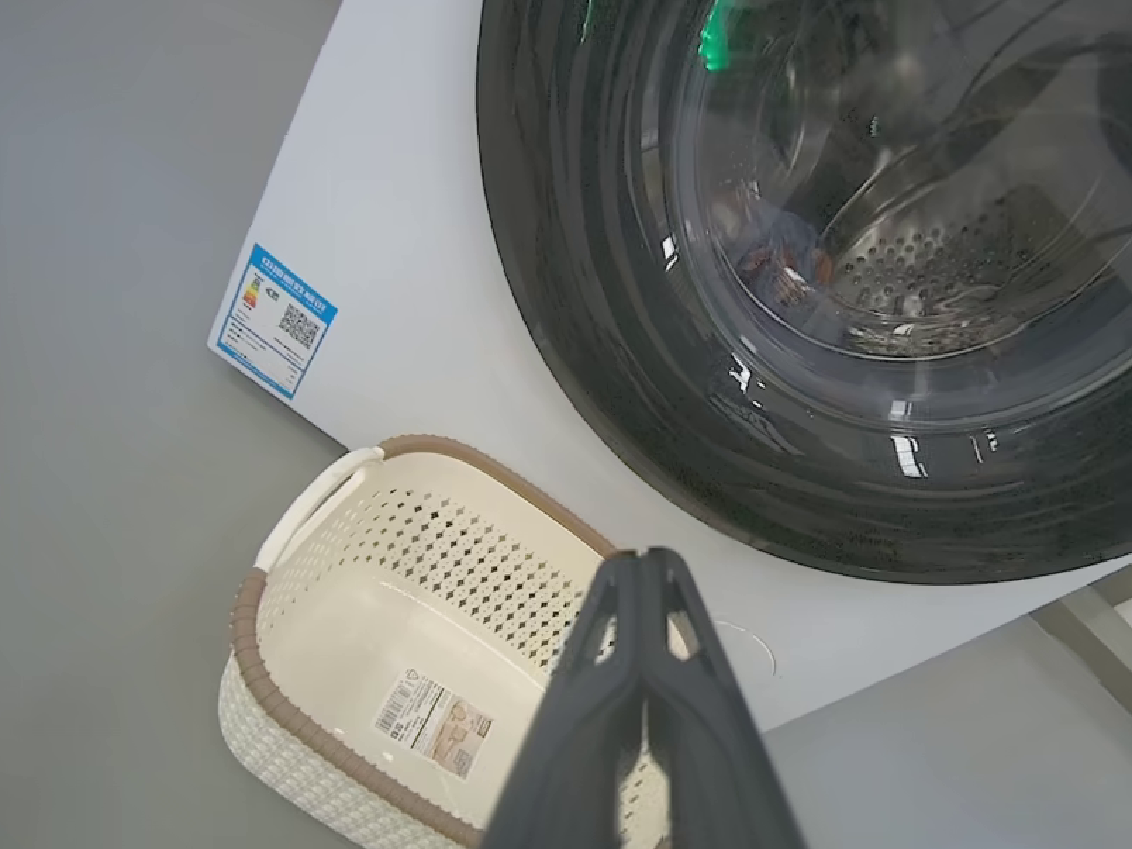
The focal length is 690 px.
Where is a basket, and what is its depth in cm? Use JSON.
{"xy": [410, 597], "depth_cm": 52.7}
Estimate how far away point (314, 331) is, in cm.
48.2
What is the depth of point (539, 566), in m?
0.520
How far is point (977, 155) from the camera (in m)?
0.352
